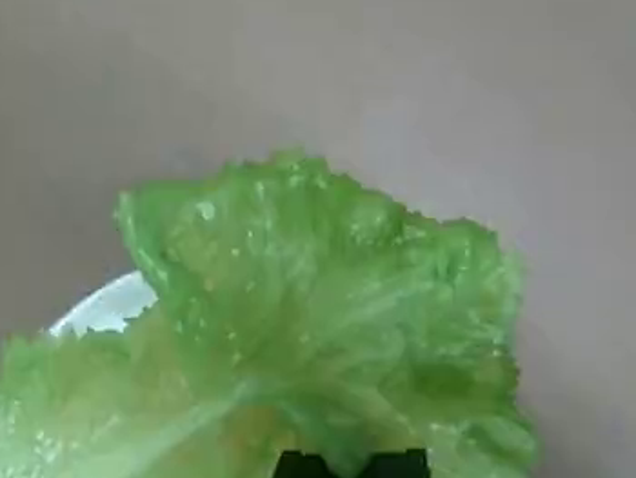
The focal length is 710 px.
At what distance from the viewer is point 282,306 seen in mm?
153

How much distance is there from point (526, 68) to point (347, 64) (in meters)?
0.067

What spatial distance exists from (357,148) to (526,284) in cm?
8.2

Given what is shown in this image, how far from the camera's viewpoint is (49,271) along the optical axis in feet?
0.929

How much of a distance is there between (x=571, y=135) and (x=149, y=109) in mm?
160

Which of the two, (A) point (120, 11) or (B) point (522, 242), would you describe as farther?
(A) point (120, 11)

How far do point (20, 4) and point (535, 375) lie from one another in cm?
24.4

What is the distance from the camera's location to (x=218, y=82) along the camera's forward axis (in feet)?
0.907

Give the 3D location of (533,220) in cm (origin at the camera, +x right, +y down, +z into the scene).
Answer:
(8.1, -0.7, 25.7)

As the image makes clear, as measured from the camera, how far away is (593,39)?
0.256 meters

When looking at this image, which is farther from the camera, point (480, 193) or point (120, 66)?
point (120, 66)

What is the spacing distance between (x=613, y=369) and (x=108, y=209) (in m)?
0.201

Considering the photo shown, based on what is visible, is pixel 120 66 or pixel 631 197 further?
pixel 120 66

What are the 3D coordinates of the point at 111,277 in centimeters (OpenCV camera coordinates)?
(-7.8, 1.5, 27.9)

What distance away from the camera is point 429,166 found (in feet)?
0.863

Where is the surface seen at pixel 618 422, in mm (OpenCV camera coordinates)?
(112, 69, 249)

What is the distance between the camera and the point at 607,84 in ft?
0.835

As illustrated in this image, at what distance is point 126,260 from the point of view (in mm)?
278

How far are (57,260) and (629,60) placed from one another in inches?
9.08

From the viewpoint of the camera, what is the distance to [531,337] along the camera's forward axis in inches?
10.03

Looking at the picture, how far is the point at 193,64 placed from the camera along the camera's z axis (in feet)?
0.913
